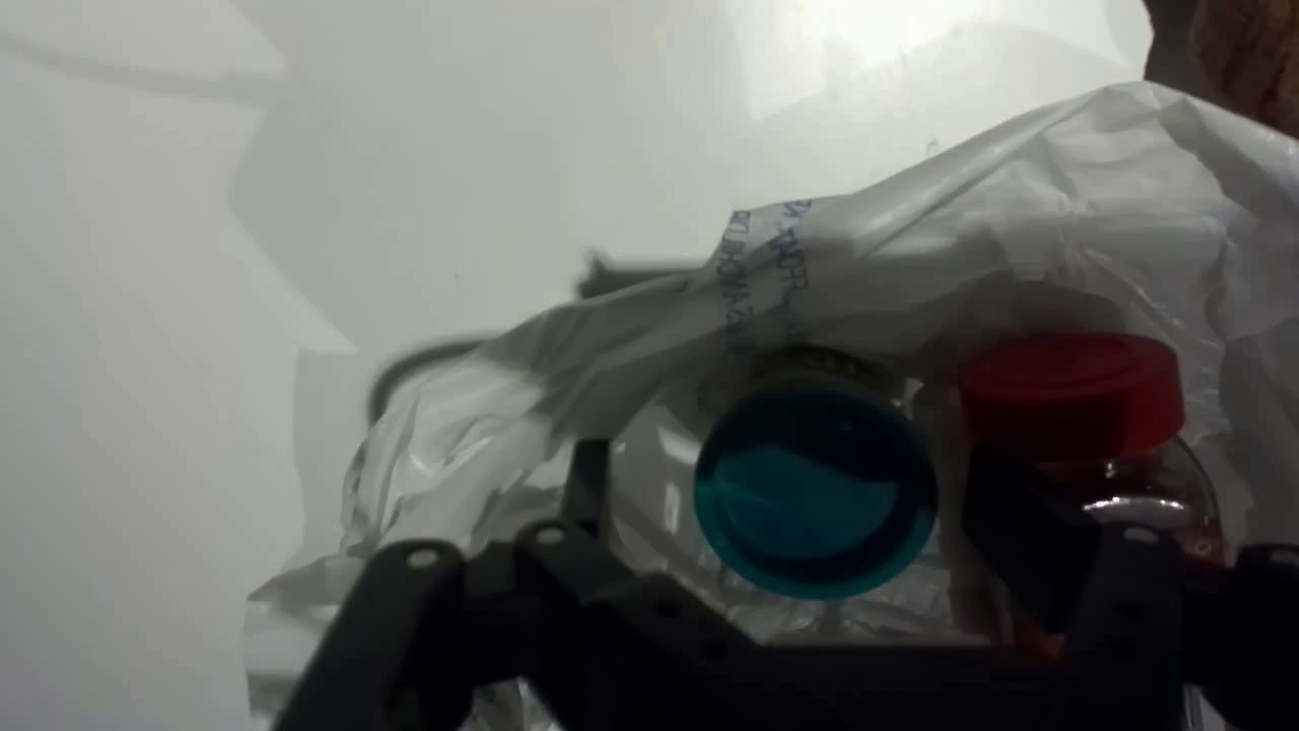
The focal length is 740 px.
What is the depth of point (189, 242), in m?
0.24
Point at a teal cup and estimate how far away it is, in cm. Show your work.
Location: (814, 497)
Opposite edges: (699, 527), (926, 451)
Span in pixels = sqrt((926 - 699)^2 + (527 - 451)^2) = 239 px
Actual span ≈ 5.1 cm
Distance = focal length * actual span / span in pixels = 740 * 5.1 / 239 = 15.8 cm
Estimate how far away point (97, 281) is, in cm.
25.7
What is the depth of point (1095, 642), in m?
0.09
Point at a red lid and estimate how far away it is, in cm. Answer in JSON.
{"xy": [1071, 396], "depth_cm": 15.2}
